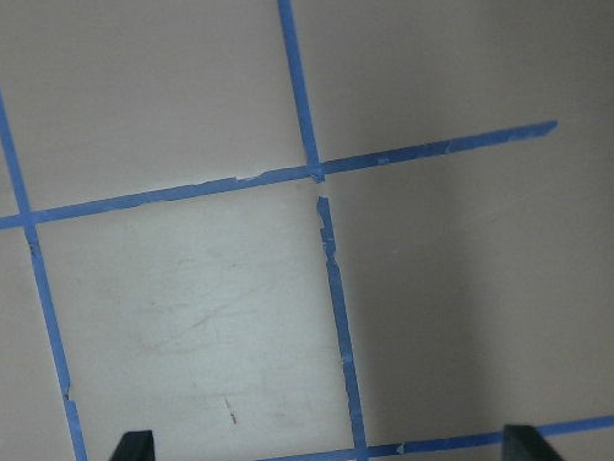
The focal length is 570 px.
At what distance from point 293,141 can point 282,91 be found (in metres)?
0.039

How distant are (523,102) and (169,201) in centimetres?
28.2

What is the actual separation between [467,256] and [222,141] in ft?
0.697

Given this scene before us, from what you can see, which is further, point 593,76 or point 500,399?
point 500,399

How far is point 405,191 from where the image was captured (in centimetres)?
44.8

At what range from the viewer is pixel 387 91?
0.436m

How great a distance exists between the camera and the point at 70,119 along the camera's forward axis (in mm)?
446

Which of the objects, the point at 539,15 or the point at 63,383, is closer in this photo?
the point at 539,15

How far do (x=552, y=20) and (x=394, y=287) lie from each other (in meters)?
0.230

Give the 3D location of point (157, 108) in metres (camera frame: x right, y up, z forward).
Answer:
(-0.116, 0.095, 0.443)

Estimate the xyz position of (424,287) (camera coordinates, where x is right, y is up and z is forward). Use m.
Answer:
(0.094, -0.046, 0.460)

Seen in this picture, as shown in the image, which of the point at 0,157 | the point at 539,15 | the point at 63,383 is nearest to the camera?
the point at 539,15

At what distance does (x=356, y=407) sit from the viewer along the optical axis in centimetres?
47.9

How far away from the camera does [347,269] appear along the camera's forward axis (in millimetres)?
460

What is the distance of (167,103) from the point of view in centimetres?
44.2

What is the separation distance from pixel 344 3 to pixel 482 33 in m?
0.104

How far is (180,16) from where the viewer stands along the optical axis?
43.0 cm

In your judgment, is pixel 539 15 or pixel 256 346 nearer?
pixel 539 15

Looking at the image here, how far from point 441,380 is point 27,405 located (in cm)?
35.5

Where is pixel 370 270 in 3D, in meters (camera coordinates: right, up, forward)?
(0.051, -0.032, 0.460)

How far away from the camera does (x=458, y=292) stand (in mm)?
460

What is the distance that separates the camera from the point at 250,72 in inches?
17.19

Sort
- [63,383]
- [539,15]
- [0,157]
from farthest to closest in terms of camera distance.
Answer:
[63,383]
[0,157]
[539,15]
